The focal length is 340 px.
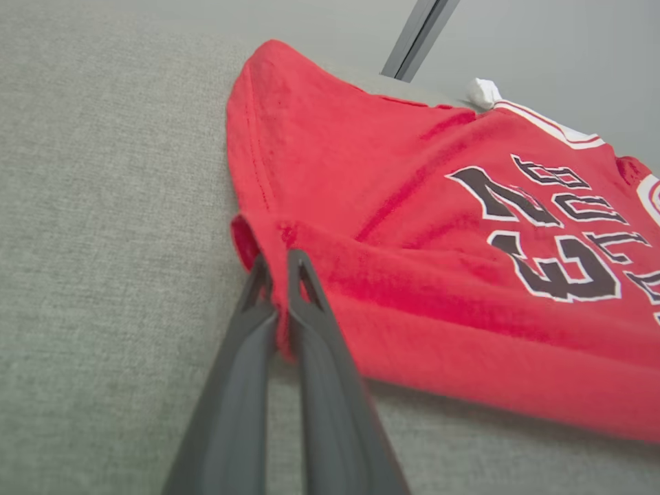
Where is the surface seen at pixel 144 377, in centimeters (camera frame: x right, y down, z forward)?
(-5.8, 4.1, 9.9)

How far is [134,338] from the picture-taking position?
104 millimetres

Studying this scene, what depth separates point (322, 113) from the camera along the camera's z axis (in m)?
0.216

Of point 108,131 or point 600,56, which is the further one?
point 600,56

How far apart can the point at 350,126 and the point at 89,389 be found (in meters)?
0.198

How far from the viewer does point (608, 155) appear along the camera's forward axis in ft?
1.143

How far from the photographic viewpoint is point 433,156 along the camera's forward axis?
221mm

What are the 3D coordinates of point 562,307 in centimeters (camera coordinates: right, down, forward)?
(10.6, 2.8, 16.5)

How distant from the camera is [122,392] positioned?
0.095 m

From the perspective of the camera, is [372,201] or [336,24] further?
[336,24]

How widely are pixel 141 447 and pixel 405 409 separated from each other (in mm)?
88

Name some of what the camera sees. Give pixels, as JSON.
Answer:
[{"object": "red hem", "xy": [280, 261]}]

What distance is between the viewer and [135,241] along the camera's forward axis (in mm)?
122

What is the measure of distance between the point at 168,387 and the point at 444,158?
0.207m

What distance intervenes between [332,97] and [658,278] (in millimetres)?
247

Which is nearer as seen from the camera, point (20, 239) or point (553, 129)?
point (20, 239)

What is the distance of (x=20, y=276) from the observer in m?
0.101

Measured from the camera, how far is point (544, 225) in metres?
0.225
